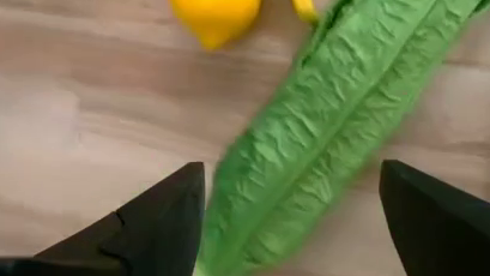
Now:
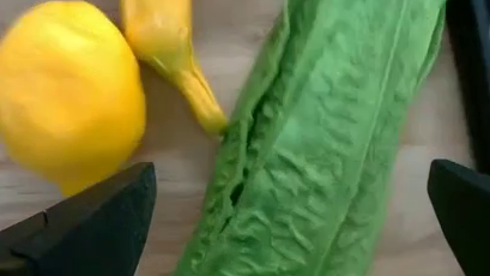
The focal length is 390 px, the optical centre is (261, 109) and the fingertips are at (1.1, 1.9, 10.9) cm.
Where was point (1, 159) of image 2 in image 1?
[169, 18]
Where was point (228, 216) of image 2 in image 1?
[297, 73]
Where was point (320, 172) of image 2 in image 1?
[366, 52]
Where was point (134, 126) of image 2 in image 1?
[251, 4]
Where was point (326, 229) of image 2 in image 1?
[358, 90]
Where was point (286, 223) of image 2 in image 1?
[333, 82]
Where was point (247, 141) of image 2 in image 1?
[324, 28]
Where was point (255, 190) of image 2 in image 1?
[318, 57]
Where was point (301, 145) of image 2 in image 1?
[357, 33]
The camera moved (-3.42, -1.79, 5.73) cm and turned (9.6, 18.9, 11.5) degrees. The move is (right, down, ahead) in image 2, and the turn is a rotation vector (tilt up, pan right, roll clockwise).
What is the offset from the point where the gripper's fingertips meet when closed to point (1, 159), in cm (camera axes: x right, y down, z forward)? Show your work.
Match in image 1: (169, 18)
Lens distortion: small
Corrected for the turn = (169, 18) rotated by (-9.6, -18.9, -11.5) degrees = (8, 113)
Disparity in y = 113 − 159 = -46 px
Pixels from centre = 113 − 109 = 4 px
Depth = (focal length × move down − pixels from centre × move ahead) ÷ disparity = (390 × (-1.79) − 4 × 5.73) ÷ (-46) = (-698.1 − 22.92) ÷ (-46) = -721.02 ÷ (-46) = 15.7 cm
Right of the camera = (x − centre x) × depth ÷ focal length = (1 − 261) × 15.7 ÷ 390 = -10.5 cm
Down from the camera = (y − centre y) × depth ÷ focal length = (159 − 109) × 15.7 ÷ 390 = 2.0 cm
From the fingertips = (right, down, depth) − fingertips = (-10.5, 2.0, 15.7) − (1.1, 1.9, 10.9) = (-11.6, 0.1, 4.8) cm
Between the fingers? no
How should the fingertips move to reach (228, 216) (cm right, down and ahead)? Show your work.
Match in image 1: (297, 73)
Lens distortion: small
Corrected for the turn = (297, 73) rotated by (-9.6, -18.9, -11.5) degrees = (166, 145)
Disparity in y = 145 − 216 = -71 px
Pixels from centre = 145 − 109 = 36 px
Depth = (focal length × move down − pixels from centre × move ahead) ÷ disparity = (390 × (-1.79) − 36 × 5.73) ÷ (-71) = (-698.1 − 206.28) ÷ (-71) = -904.38 ÷ (-71) = 12.7 cm
Right of the camera = (x − centre x) × depth ÷ focal length = (228 − 261) × 12.7 ÷ 390 = -1.1 cm
Down from the camera = (y − centre y) × depth ÷ focal length = (216 − 109) × 12.7 ÷ 390 = 3.5 cm
From the fingertips = (right, down, depth) − fingertips = (-1.1, 3.5, 12.7) − (1.1, 1.9, 10.9) = (-2.2, 1.6, 1.8) cm
Between the fingers? no
